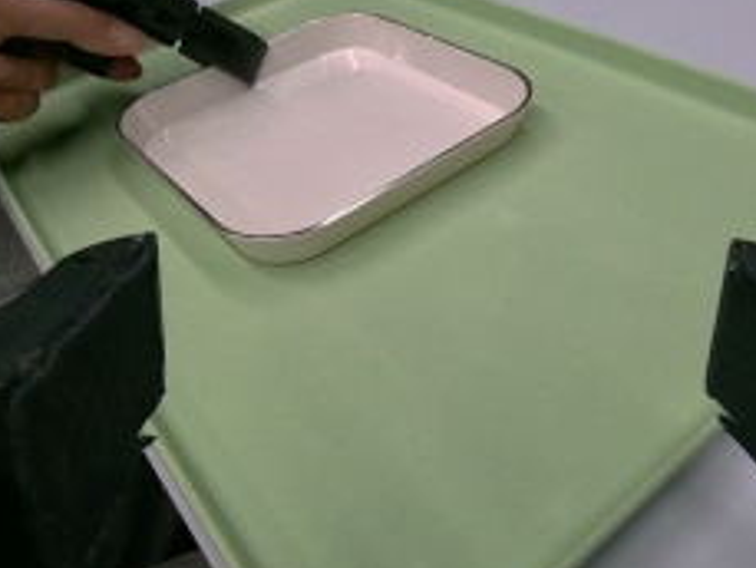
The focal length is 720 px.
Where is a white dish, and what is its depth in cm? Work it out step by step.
Position in the image: (295, 156)
Opposite edges: (187, 197), (473, 54)
Apparent size = √((473 - 187)² + (197 - 54)²) = 320 px
Real size ≈ 14.9 cm
Depth = focal length × real size / apparent size = 720 × 14.9 / 320 = 33.5 cm
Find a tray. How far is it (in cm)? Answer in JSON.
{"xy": [437, 407], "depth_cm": 20.9}
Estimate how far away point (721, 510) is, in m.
0.18
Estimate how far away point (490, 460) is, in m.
0.19
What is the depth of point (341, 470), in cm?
19.7
